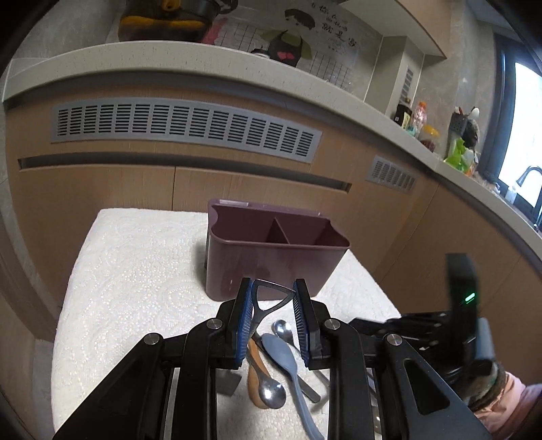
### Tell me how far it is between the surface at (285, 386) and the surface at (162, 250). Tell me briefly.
The surface at (162, 250) lies at a distance from the surface at (285, 386) of about 26.5 centimetres.

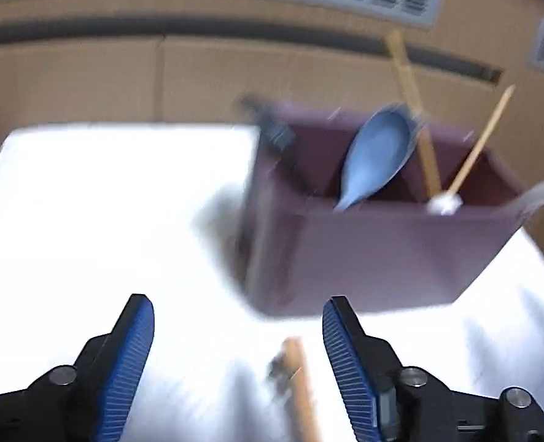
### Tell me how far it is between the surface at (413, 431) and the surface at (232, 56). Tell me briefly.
The surface at (232, 56) lies at a distance from the surface at (413, 431) of about 35.4 centimetres.

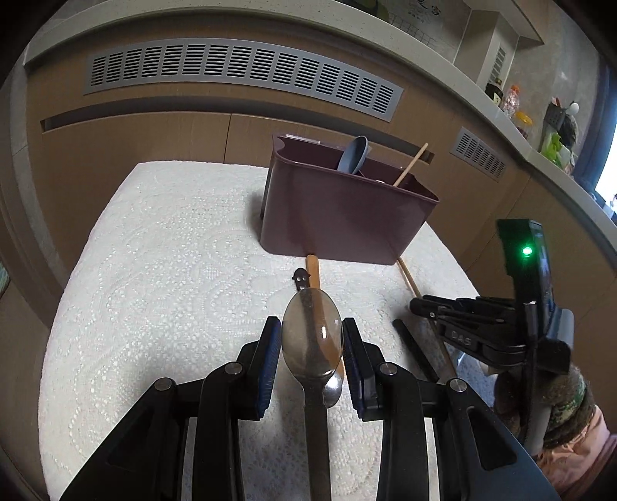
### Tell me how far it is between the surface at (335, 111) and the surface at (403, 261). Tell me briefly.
The surface at (403, 261) lies at a distance from the surface at (335, 111) of about 28.2 centimetres.

